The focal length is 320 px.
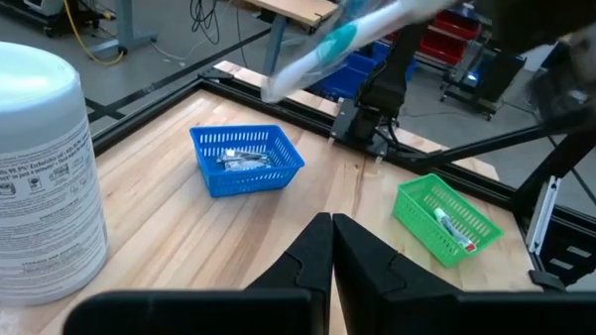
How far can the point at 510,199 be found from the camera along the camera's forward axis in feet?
2.177

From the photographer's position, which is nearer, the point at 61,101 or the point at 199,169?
the point at 61,101

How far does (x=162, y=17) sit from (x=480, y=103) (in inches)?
144.62

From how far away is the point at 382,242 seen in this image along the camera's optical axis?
0.080 m

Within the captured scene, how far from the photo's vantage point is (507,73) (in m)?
3.508

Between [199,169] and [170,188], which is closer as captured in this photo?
[170,188]

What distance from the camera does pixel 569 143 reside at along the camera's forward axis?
0.567m

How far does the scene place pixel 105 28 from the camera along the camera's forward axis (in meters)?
2.773

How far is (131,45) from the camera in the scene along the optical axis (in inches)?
103.06

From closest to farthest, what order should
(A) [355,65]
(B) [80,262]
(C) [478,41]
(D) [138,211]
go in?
1. (B) [80,262]
2. (D) [138,211]
3. (A) [355,65]
4. (C) [478,41]

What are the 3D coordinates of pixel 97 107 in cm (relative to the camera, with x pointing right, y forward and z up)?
(-119.9, 193.8, 35.9)

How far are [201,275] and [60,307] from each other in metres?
0.134

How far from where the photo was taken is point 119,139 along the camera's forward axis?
51.3cm

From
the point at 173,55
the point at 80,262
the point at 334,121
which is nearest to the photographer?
the point at 80,262

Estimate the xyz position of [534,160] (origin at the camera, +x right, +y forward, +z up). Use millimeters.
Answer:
(2229, 2961, 70)

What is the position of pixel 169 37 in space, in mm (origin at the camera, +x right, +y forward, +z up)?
(-1207, 3041, 1222)

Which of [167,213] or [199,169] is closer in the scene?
[167,213]

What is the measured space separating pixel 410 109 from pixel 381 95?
9.317ft

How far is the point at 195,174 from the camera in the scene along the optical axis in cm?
49.9

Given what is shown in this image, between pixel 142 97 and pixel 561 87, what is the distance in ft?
7.678

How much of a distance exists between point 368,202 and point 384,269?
1.663 ft

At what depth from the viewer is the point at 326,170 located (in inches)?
23.59

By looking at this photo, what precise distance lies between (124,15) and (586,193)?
13.830ft
